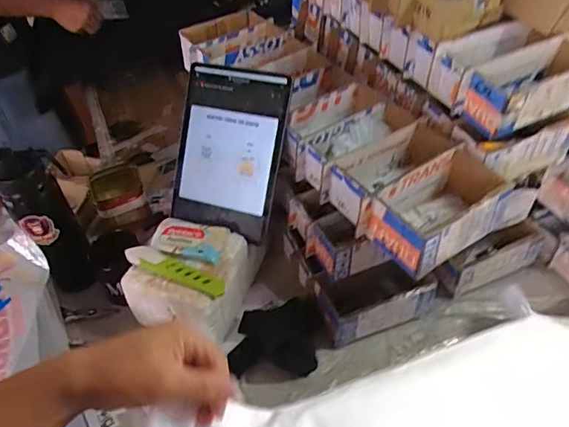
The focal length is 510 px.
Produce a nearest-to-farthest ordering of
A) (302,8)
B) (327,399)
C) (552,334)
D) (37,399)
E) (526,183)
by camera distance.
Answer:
(37,399) → (327,399) → (552,334) → (526,183) → (302,8)

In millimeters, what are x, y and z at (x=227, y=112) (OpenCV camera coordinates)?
(-85, -149, 748)

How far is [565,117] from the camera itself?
70.7 centimetres

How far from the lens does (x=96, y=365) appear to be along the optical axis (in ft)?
1.222

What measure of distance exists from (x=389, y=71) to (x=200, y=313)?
0.496 m

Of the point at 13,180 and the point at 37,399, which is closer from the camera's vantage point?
the point at 37,399

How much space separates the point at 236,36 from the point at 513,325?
0.686m

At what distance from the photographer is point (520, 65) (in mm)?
698

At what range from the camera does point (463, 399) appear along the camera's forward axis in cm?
48.8

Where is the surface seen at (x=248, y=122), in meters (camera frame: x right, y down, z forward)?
(-0.054, -0.134, 0.744)

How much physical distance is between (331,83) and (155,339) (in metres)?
0.611

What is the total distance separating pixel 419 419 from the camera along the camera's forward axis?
0.461 meters

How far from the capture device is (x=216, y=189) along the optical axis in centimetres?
78.8

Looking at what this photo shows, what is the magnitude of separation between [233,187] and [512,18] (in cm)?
46.1

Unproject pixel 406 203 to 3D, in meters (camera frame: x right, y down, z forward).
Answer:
(0.164, -0.014, 0.696)

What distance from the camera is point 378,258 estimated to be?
2.367 ft

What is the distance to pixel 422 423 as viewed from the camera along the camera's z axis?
0.460 meters

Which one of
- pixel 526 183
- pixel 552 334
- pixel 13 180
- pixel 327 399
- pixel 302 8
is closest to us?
pixel 327 399

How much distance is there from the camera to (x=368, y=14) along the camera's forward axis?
0.803m

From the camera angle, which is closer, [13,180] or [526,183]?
[13,180]

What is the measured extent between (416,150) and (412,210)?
4.07 inches

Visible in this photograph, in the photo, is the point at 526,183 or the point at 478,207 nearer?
the point at 478,207

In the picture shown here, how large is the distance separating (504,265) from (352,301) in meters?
0.231
